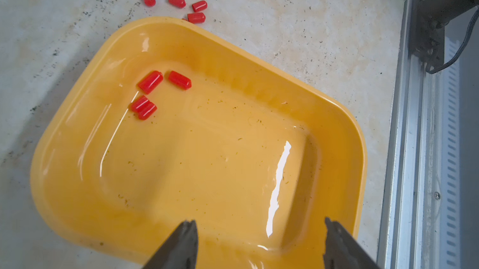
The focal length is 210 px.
Operator: What distance along the pointing axis separates the jaws from the glossy storage box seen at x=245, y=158 in inches?
Robot: 4.6
